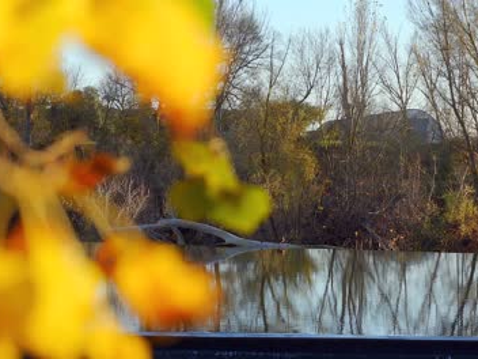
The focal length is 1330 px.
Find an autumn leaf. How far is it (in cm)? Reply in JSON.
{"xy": [93, 172], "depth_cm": 77.3}
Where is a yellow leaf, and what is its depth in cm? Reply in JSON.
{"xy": [164, 287], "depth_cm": 76.5}
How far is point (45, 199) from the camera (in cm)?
74.2
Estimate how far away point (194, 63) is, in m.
0.71
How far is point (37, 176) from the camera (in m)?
0.75
